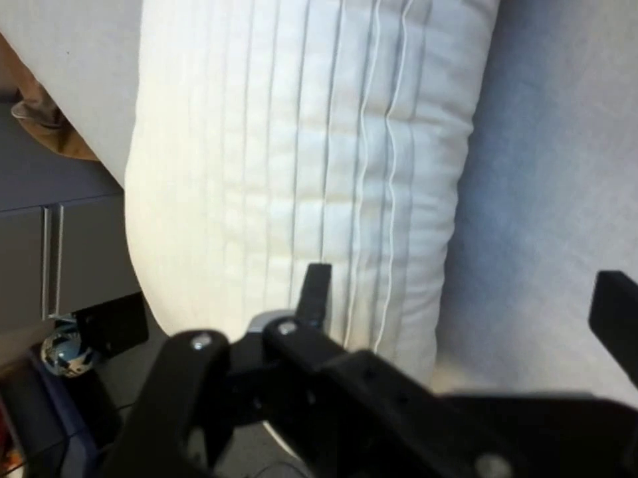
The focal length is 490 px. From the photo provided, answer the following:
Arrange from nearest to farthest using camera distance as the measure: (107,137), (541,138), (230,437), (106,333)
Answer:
(230,437), (541,138), (107,137), (106,333)

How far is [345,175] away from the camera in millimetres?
216

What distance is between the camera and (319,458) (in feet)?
0.334

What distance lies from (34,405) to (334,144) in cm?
260.3

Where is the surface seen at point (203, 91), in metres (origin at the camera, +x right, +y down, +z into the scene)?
(-0.057, -0.074, 0.250)

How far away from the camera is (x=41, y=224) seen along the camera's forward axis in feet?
4.217

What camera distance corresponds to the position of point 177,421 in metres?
0.088

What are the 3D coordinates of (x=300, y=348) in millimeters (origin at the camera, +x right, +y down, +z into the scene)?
(-4, 25, 110)

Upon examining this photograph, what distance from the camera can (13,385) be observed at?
7.781 feet

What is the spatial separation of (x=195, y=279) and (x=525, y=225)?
7.88 inches

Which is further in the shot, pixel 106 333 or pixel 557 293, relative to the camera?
pixel 106 333

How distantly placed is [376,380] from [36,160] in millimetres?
1497

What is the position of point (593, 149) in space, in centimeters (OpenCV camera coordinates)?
(15.2, -5.0, 25.9)

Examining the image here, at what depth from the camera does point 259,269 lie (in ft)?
0.791

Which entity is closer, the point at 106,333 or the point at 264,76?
the point at 264,76

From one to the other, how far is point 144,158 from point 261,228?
12.3cm

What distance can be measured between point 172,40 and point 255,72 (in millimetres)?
80

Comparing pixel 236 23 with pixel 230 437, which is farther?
pixel 236 23

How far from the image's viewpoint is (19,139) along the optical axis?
4.586 feet

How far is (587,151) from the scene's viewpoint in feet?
0.858

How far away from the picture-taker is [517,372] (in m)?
0.317

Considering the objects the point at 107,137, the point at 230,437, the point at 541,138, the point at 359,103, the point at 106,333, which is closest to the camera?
the point at 230,437

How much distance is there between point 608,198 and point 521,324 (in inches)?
3.84
